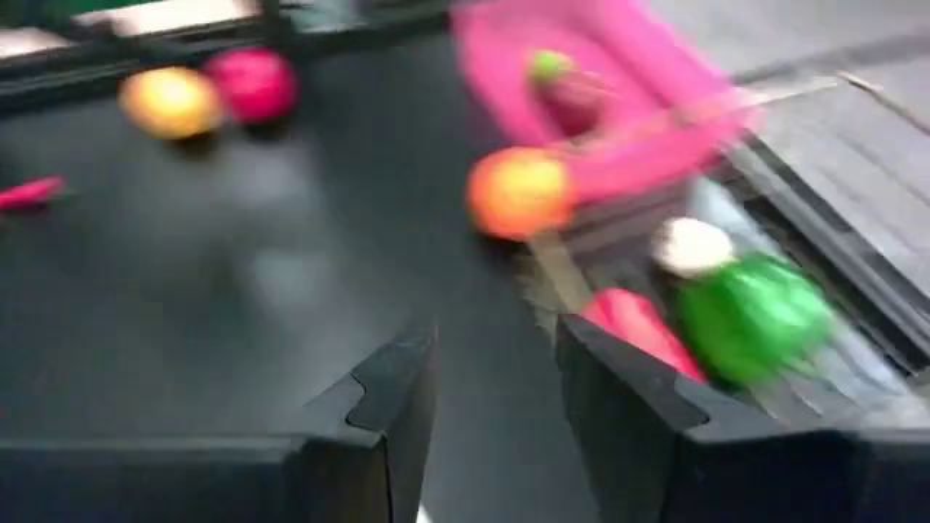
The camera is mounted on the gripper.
If an ultrasonic sensor beside the lens pinged both, which echo would return last: the green pepper @ x=753, y=307 or the red apple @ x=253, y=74? Return JSON.
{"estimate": "the red apple"}
If the green pepper @ x=753, y=307 stays put and the red apple is nudged so they separate, which way is the red apple nudged, right or left, as the camera sees it? Return JSON.
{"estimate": "left"}
Of the red apple or the green pepper @ x=753, y=307, which would a right-moving sweep hit last? Return JSON.
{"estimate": "the green pepper"}
If each object's y is its pixel distance from the top edge of the image, which is nearer zero, the green pepper @ x=753, y=307 or the red apple? Return JSON.
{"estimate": "the red apple"}
First claim: the red apple is not nearer the camera than the green pepper @ x=753, y=307. Second claim: the green pepper @ x=753, y=307 is not nearer the camera than the red apple. Which is accurate, the first claim or the second claim? Return JSON.
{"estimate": "the first claim"}
